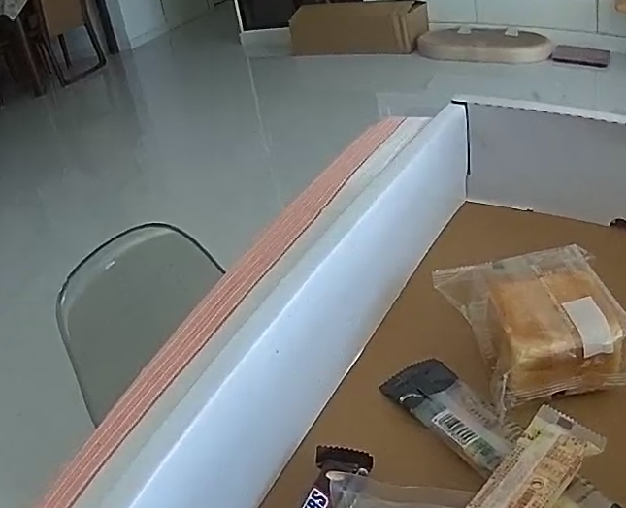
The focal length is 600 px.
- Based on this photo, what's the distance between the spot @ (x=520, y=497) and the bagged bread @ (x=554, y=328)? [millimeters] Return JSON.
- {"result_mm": 107}
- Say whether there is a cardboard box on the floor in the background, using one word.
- Yes
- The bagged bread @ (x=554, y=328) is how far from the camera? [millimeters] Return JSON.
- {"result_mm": 315}
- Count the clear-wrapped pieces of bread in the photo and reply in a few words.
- One piece
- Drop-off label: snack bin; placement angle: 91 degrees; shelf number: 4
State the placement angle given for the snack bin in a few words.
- 91 degrees
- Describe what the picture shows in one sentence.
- Packaged snacks, including a wrapped piece of bread, lie on a brown surface with white walls around it, with a chair and a shiny tiled floor beyond.
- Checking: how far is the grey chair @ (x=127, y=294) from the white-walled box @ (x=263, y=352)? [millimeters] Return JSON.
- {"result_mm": 532}
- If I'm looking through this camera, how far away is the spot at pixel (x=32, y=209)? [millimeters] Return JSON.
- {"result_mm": 2156}
